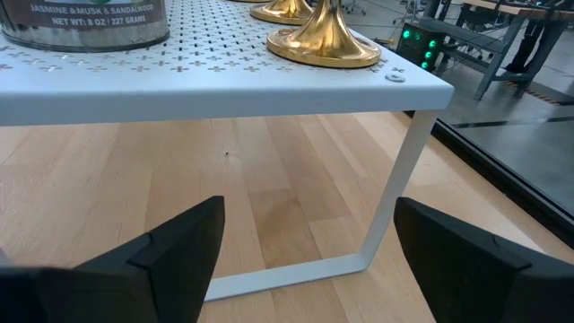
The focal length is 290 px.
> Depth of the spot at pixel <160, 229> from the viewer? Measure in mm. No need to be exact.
about 77mm
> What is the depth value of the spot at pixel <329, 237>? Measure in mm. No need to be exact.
about 260mm
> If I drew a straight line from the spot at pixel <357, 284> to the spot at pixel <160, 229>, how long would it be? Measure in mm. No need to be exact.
about 187mm
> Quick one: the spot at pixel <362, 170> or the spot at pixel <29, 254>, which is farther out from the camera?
the spot at pixel <362, 170>
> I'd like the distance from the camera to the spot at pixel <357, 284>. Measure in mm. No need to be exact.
about 222mm
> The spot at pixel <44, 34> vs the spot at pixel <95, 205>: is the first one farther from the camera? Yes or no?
no
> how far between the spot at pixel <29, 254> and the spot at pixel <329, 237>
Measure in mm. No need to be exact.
about 232mm
